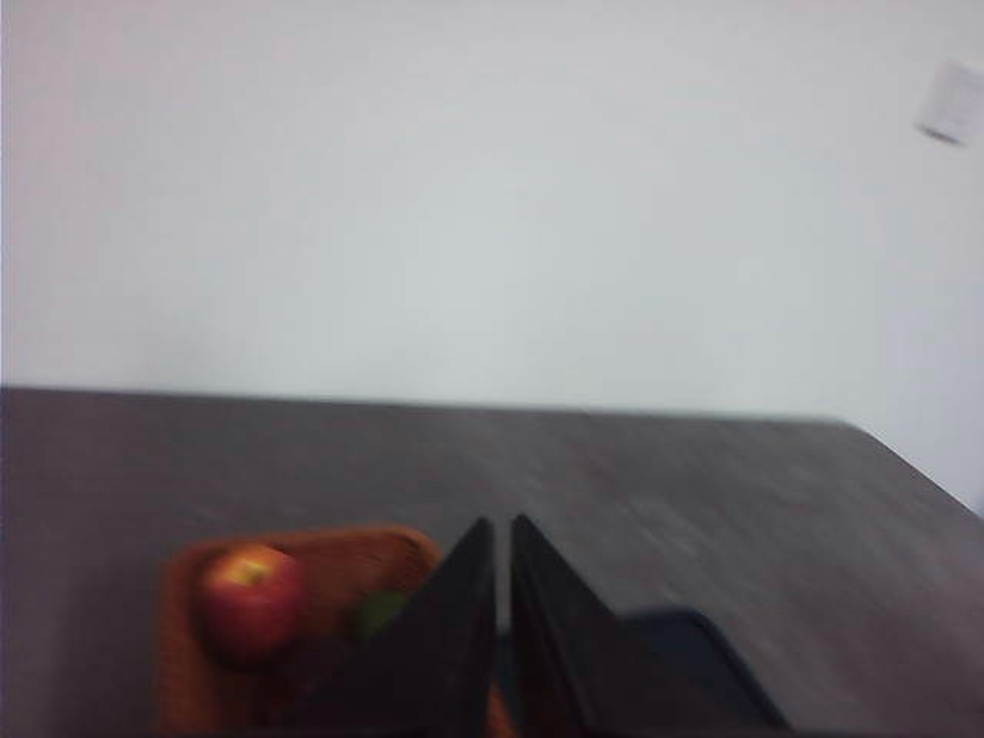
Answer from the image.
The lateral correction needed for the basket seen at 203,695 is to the left.
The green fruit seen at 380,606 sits 0.489 m from the camera.
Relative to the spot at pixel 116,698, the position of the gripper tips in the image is higher.
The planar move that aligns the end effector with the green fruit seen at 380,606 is 0.087 m to the left and 0.255 m down.
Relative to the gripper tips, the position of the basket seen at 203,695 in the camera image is lower.
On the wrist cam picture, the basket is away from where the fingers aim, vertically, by 0.268 m down.
